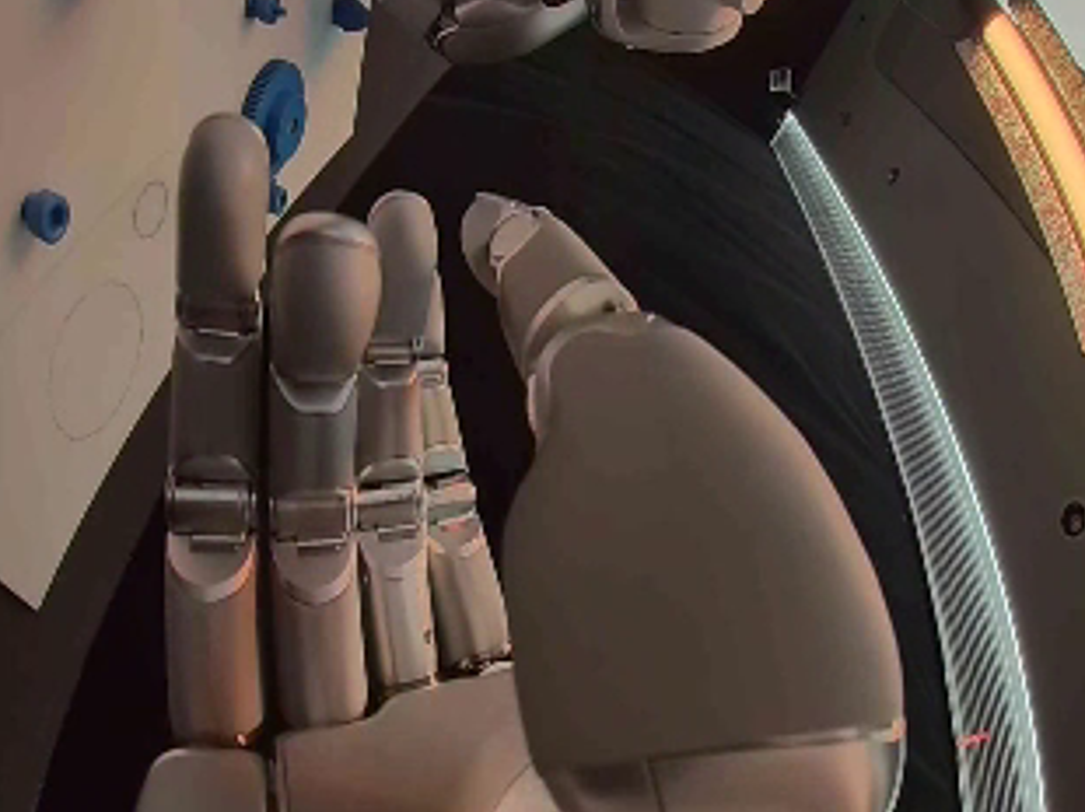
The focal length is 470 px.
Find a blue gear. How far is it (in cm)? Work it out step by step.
Pixel: (274, 103)
Edge pixels: (260, 70), (298, 145)
Apparent size = √((298 − 260)² + (145 − 70)²) = 84 px
True size ≈ 4.5 cm
Depth = focal length × true size ÷ apparent size = 470 × 4.5 ÷ 84 = 25.2 cm
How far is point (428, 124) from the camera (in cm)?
129.6
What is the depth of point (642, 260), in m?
1.300
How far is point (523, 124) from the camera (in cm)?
147.0
